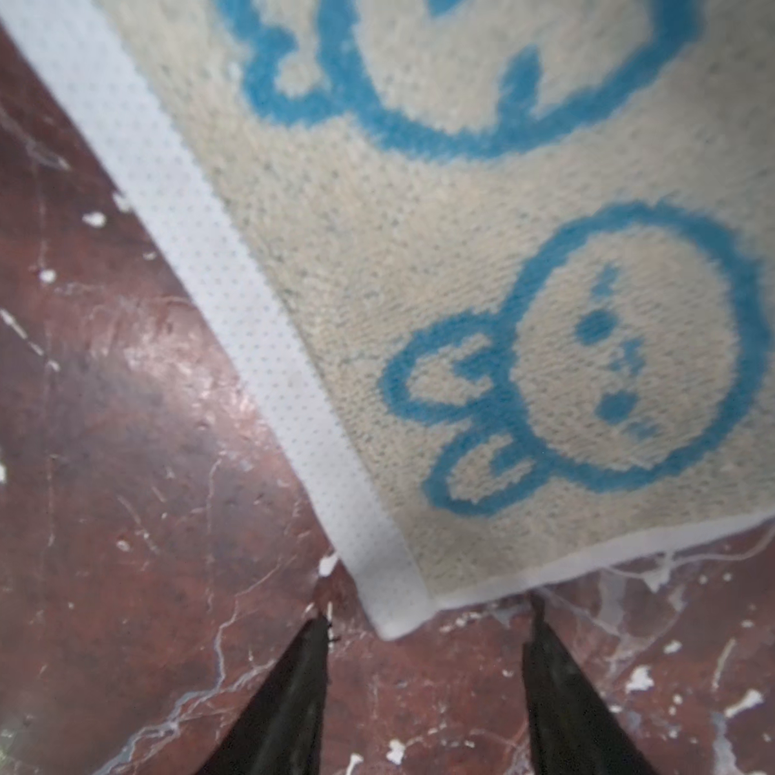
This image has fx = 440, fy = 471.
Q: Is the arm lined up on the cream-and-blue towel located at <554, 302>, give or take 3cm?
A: No.
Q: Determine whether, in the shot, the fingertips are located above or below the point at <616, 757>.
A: Above.
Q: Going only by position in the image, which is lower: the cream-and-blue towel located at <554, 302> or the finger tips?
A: The finger tips.
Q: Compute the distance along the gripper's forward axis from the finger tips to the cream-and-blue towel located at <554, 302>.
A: Around 1.2cm.
